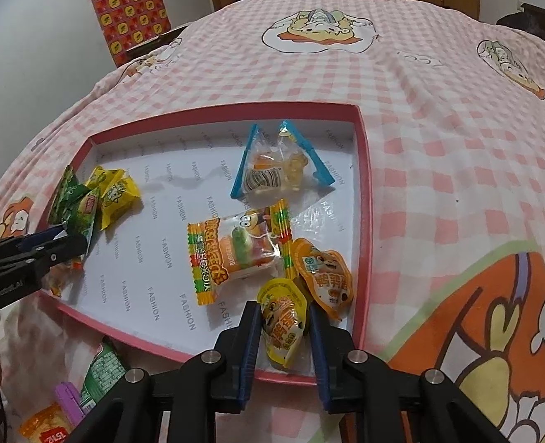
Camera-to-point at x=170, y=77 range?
15.9 inches
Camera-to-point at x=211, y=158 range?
7.9 inches
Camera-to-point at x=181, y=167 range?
7.9 inches
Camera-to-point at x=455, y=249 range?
4.4 inches
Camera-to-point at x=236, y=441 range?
3.5 inches
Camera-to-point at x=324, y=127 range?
7.1 inches
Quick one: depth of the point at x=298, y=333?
4.0 inches
